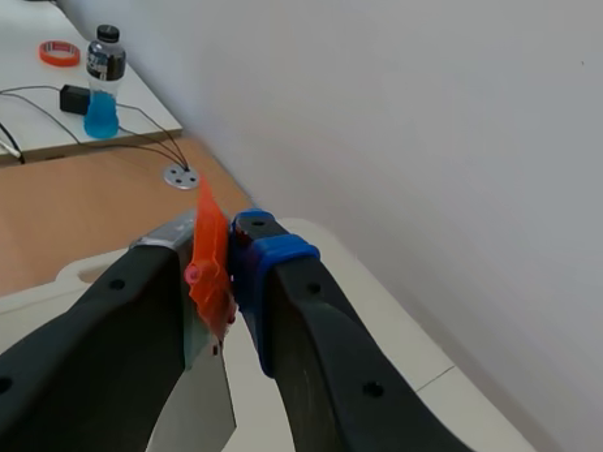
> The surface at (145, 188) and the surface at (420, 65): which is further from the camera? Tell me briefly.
The surface at (145, 188) lies farther out.
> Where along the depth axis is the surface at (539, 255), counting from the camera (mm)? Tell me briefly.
The depth is 609 mm.
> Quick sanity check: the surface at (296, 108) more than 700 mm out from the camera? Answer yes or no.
yes
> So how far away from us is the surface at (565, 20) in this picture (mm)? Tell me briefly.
Roughly 525 mm from the viewpoint.
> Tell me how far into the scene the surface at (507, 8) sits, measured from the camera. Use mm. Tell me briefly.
Depth: 565 mm.
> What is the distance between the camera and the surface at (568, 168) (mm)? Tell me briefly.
The depth is 560 mm.
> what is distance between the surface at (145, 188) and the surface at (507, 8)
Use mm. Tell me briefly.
Estimated: 678 mm.
